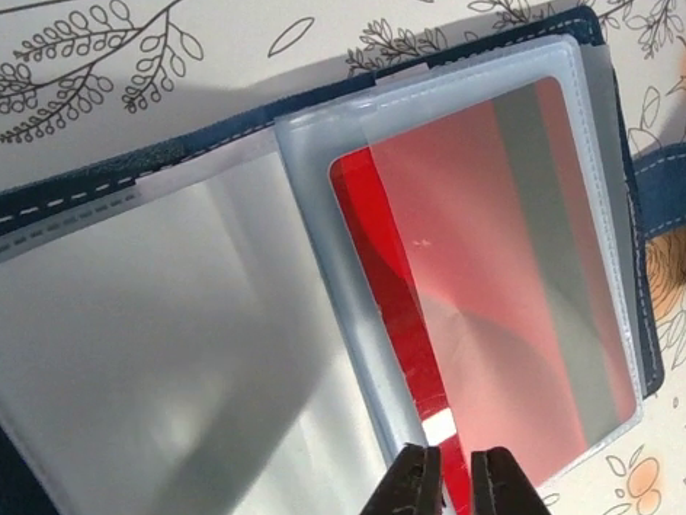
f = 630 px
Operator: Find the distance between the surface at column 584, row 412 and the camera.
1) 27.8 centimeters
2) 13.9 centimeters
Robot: 2
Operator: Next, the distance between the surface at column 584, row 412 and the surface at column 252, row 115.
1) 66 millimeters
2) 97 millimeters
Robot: 2
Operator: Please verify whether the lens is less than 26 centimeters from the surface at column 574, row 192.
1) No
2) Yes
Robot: 2
